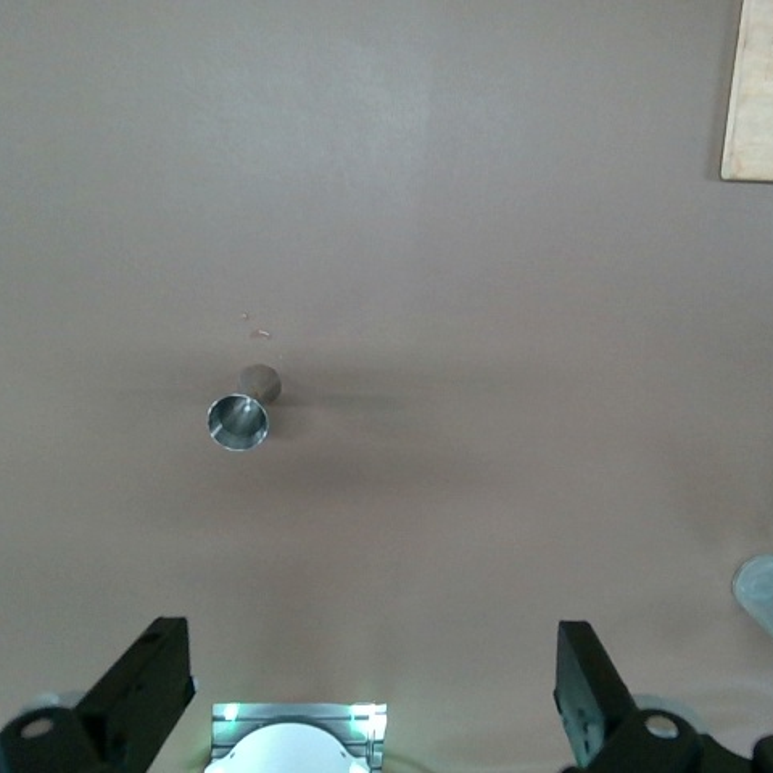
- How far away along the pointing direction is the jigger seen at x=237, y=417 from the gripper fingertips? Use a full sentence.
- The approach-axis offset between the TCP and the jigger seen at x=237, y=417 is 346 millimetres.
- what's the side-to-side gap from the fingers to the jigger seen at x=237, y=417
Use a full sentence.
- The left/right gap between the gripper fingers and the jigger seen at x=237, y=417 measures 136 millimetres to the left.
